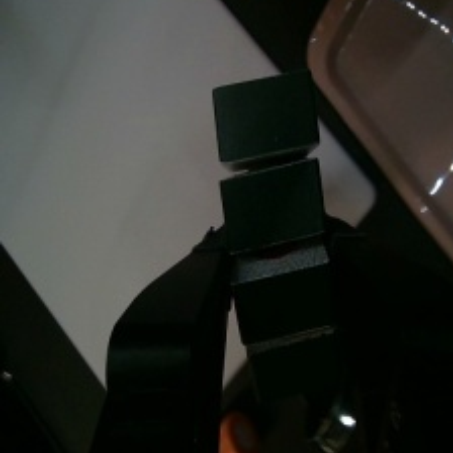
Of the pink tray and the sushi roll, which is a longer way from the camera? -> The pink tray.
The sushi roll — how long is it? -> Around 0.031 m.
